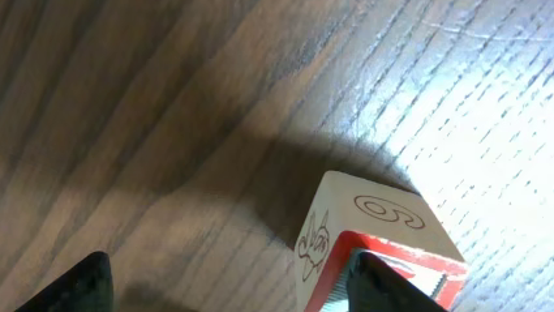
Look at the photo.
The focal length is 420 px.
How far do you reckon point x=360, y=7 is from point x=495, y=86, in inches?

~1.6 inches

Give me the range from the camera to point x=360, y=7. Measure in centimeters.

Its depth is about 10.5 centimeters.

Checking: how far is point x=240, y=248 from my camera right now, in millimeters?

I'd estimate 134 millimeters.

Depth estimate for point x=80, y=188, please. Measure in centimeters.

The depth is 12.5 centimeters.

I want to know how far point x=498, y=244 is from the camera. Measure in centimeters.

About 13.3 centimeters from the camera.

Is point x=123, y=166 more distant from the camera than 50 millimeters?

Yes.

